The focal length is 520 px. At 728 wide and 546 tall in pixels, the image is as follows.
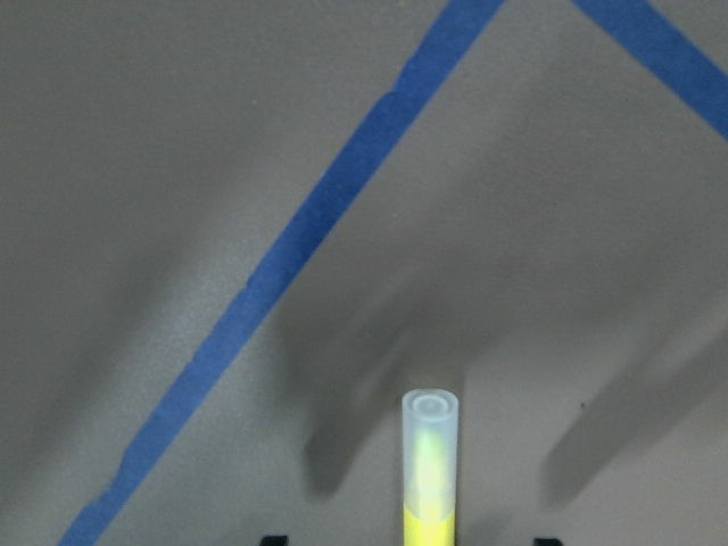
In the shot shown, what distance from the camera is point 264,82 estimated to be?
130mm

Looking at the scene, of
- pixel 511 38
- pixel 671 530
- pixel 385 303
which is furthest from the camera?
pixel 671 530

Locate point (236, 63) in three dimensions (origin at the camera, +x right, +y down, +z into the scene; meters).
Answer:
(-0.031, -0.051, 0.128)

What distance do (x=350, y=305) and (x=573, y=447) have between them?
0.272 feet

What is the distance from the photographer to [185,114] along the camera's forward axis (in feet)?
0.436

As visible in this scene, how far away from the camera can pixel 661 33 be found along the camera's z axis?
0.122 metres

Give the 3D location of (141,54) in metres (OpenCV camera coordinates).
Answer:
(-0.055, -0.053, 0.129)

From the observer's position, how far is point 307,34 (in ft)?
0.412

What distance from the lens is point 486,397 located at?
0.517 feet

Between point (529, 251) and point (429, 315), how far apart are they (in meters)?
0.032

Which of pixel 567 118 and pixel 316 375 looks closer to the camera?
pixel 567 118

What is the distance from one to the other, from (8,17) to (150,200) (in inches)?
2.12

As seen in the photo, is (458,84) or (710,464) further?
(710,464)

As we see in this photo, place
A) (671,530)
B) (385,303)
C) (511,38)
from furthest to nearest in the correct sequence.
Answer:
(671,530)
(385,303)
(511,38)

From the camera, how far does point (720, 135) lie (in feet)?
0.425

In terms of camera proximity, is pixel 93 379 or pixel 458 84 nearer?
pixel 458 84

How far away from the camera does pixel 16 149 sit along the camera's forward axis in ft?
0.452

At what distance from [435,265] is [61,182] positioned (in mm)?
103

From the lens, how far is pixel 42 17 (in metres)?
0.127

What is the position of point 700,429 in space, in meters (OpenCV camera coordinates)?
(0.102, 0.048, 0.158)

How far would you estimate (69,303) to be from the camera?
0.152 m

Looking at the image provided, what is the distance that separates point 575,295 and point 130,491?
0.155 m

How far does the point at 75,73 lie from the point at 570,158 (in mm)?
126
